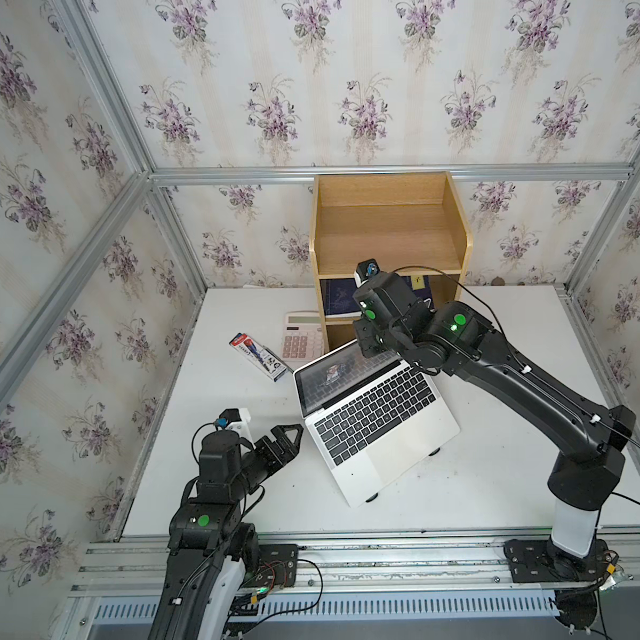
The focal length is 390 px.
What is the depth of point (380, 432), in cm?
85.6
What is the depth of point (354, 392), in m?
0.858
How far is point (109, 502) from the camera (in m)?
0.835
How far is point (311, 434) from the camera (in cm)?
81.1
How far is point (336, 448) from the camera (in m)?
0.821
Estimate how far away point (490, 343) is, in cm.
47.0
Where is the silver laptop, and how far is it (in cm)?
(369, 421), 85.7 cm
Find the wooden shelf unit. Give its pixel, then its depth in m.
(415, 226), 0.918 m
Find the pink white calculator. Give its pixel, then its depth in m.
(302, 334), 1.075 m
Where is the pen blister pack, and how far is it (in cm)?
(261, 356), 104.3 cm
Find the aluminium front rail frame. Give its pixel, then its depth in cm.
(460, 578), 73.9 cm
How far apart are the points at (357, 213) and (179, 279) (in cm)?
58.6
